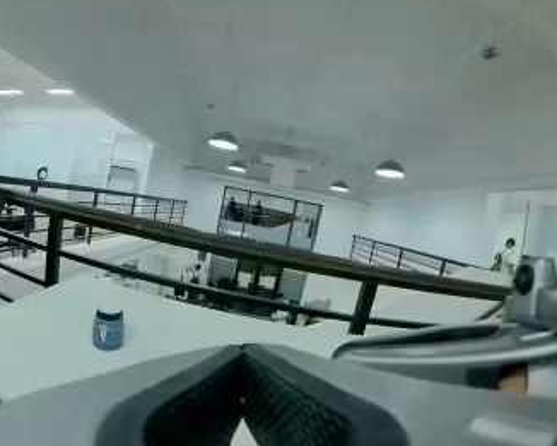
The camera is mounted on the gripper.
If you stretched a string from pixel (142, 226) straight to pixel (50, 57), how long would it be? 2.54 m
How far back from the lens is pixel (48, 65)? 1.75 m
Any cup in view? yes
